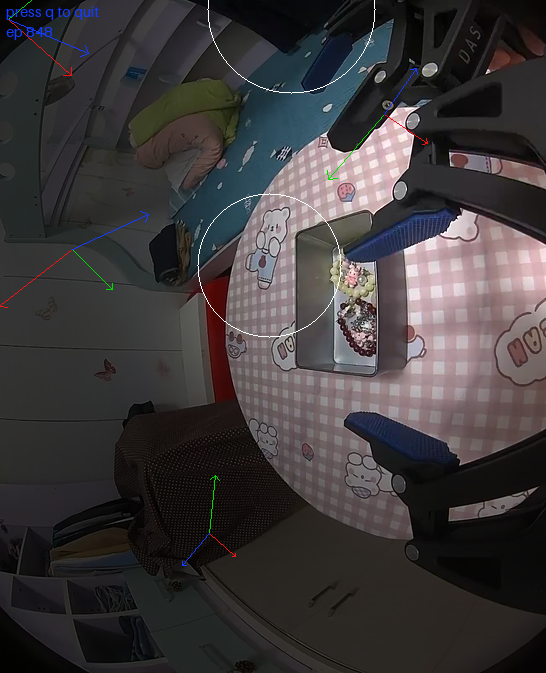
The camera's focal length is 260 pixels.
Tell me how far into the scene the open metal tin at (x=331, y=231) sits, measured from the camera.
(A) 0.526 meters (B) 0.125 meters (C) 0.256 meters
(C)
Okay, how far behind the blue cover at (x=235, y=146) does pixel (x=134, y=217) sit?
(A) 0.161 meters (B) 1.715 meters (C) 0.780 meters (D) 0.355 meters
(D)
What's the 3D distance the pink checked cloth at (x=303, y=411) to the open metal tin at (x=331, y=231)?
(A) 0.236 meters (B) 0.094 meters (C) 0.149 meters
(A)
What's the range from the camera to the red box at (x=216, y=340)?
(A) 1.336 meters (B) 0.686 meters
(A)
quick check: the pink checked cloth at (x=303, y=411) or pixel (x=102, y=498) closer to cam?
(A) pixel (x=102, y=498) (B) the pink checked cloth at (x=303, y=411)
(B)
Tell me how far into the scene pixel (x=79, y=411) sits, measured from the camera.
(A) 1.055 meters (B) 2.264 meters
(A)
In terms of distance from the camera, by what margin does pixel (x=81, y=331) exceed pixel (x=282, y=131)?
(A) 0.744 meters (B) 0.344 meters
(B)
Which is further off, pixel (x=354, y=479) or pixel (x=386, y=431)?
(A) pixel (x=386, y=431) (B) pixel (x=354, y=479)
(B)
